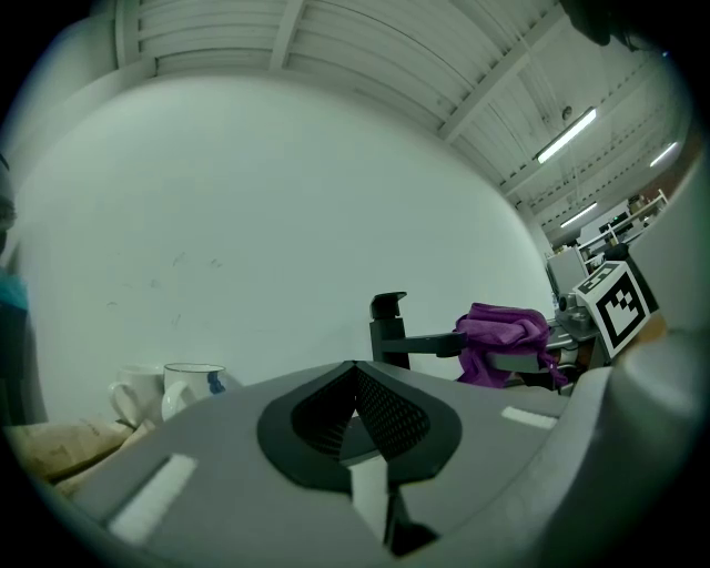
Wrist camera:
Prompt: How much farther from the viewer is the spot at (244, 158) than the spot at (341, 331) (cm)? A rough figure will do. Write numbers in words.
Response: Five centimetres.

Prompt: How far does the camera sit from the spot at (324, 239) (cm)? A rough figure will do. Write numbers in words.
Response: Thirty-three centimetres.

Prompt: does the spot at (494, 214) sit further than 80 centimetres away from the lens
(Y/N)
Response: Y.

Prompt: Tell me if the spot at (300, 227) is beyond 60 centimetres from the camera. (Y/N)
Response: N.

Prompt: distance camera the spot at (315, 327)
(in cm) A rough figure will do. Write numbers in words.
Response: Twenty-six centimetres.

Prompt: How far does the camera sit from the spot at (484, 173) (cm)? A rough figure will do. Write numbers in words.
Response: One hundred ninety-five centimetres.

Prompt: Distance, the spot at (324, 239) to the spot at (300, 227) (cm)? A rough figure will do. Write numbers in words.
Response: Five centimetres.

